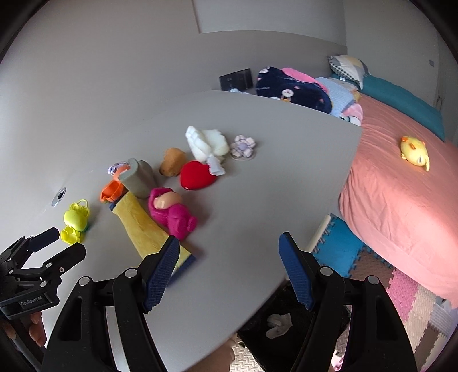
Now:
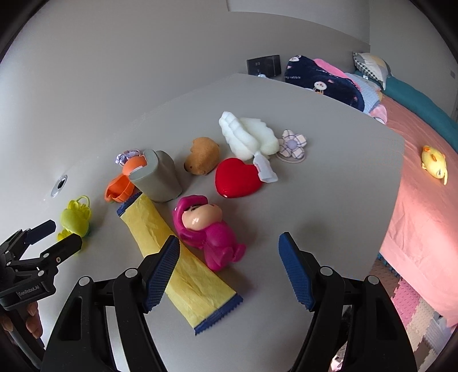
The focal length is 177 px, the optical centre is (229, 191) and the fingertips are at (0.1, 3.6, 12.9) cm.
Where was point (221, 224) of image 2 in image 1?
[181, 205]
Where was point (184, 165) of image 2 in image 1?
[159, 170]
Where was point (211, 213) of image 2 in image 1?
[174, 197]
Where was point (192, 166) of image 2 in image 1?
[165, 170]
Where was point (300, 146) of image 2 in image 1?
[249, 147]
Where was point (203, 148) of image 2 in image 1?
[172, 156]
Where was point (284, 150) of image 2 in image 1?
[235, 151]
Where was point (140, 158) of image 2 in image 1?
[126, 167]
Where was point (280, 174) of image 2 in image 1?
[229, 169]
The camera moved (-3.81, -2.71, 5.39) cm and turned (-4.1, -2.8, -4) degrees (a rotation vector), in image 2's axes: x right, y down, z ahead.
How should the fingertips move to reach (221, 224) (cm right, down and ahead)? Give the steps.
Same point in image 1: (181, 205)
Lens distortion: small
Without the rotation = (181, 205) rotated by (4.1, 2.8, 4) degrees = (190, 189)
Disparity in y = 189 − 224 = -35 px
Pixels from centre = 189 − 191 = -2 px
Depth = (focal length × move down − pixels from centre × move ahead) / disparity = (177 × (-2.71) − (-2) × 5.39) / (-35) = (-479.67 − (-10.78)) / (-35) = -468.89 / (-35) = 13.4 cm
Right of the camera = (x − centre x) × depth / focal length = (221 − 229) × 13.4 / 177 = -0.6 cm
Down from the camera = (y − centre y) × depth / focal length = (224 − 191) × 13.4 / 177 = 2.5 cm
Offset = (right, down, depth) − fingertips = (-0.6, 2.5, 13.4) − (0.1, 3.6, 12.9) = (-0.7, -1.1, 0.5) cm
Between the fingers? maybe
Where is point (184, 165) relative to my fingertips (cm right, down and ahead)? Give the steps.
Same point in image 1: (159, 170)
Lens distortion: too large to triangulate
Estimated depth ≈ 19.6 cm
Right of the camera ≈ -5.2 cm
Down from the camera ≈ -3.0 cm
Offset = (right, down, depth) − fingertips = (-5.2, -3.0, 19.6) − (0.1, 3.6, 12.9) = (-5.3, -6.6, 6.7) cm
Between the fingers? no
